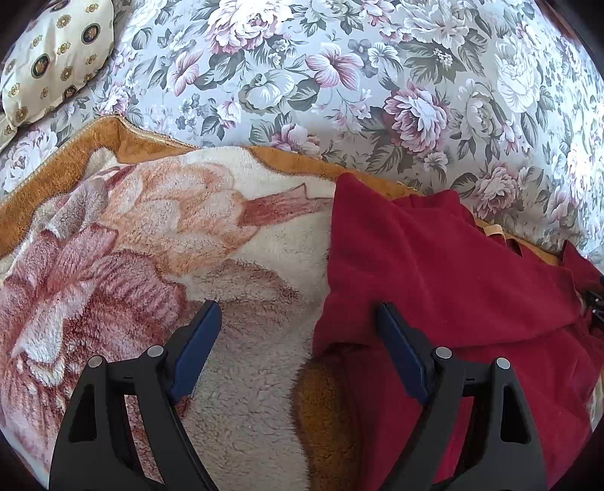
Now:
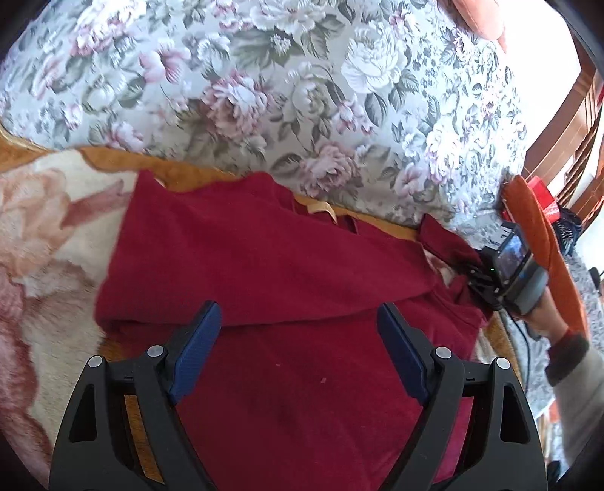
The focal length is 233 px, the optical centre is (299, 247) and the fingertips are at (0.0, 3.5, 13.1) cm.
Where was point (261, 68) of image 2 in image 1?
[435, 83]
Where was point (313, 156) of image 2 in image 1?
[486, 176]
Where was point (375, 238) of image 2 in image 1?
[535, 263]
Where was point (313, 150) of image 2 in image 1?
[487, 171]
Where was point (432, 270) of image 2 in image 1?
[577, 297]
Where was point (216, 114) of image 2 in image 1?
[401, 126]
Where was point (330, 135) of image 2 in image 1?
[499, 156]
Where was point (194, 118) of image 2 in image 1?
[378, 128]
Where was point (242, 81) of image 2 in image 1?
[421, 94]
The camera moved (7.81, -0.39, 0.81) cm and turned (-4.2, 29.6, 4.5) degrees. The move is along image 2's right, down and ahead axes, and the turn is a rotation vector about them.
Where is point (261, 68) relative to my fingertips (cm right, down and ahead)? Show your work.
In image 1: (435, 83)
Lens distortion: too large to triangulate
Depth by eye ≈ 21.3 cm
Right of the camera ≈ -4.4 cm
Down from the camera ≈ -21.0 cm
From the fingertips = (right, down, depth) − fingertips = (-4.4, -21.0, 21.3) − (0.0, 3.5, 13.1) = (-4.4, -24.5, 8.2) cm
Would closing now pinch that exact spot? no
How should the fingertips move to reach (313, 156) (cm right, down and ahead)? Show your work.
In image 1: (486, 176)
Lens distortion: too large to triangulate
Depth by eye ≈ 29.4 cm
Right of the camera ≈ 1.9 cm
Down from the camera ≈ -12.2 cm
From the fingertips = (right, down, depth) − fingertips = (1.9, -12.2, 29.4) − (0.0, 3.5, 13.1) = (1.9, -15.7, 16.3) cm
Would closing now pinch that exact spot? no
